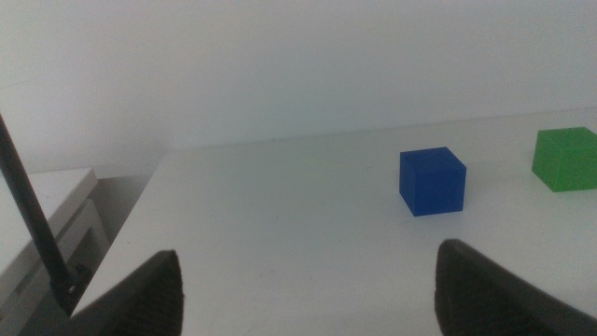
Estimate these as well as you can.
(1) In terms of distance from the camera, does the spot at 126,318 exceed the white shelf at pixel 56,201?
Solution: No
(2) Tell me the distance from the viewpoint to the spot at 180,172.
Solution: 60.1 centimeters
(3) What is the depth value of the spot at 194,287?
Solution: 38.2 centimeters
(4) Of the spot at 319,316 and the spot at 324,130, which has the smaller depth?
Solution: The spot at 319,316
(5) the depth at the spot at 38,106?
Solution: 62.3 centimeters
